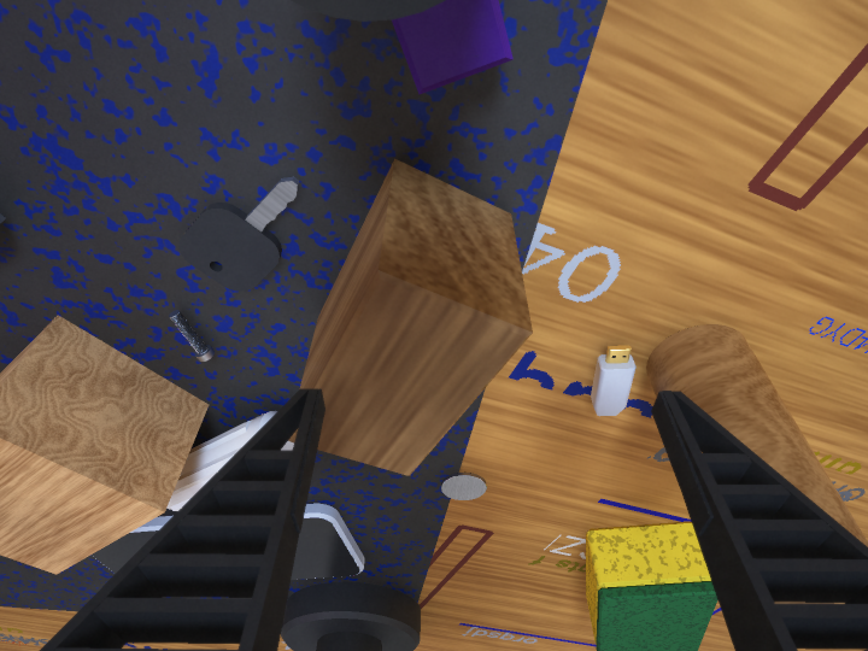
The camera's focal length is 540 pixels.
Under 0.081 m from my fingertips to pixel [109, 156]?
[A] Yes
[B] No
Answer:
B
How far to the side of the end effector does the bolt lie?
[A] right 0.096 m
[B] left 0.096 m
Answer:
B
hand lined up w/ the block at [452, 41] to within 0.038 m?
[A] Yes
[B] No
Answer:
B
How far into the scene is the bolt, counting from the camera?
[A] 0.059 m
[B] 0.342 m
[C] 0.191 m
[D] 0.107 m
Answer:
C
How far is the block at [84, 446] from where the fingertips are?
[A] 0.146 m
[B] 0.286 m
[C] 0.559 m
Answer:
A
